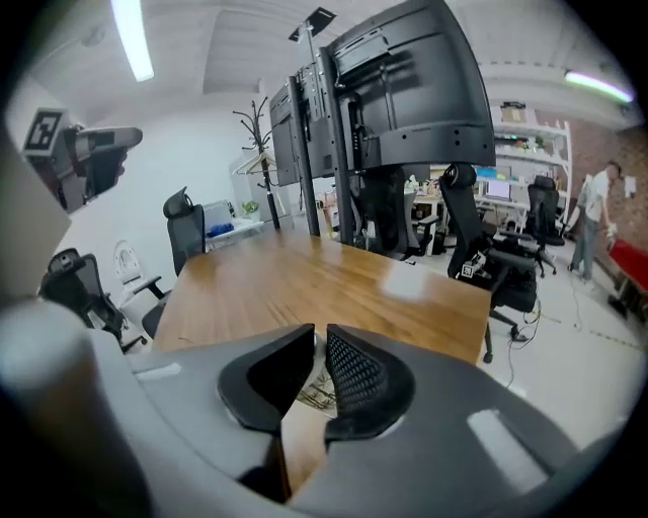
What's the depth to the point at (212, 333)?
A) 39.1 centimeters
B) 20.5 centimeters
B
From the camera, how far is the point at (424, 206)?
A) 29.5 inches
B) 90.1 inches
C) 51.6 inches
B
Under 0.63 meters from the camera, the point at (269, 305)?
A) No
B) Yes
B
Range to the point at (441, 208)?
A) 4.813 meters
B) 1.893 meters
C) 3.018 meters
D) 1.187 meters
B
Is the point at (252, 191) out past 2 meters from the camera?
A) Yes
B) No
B
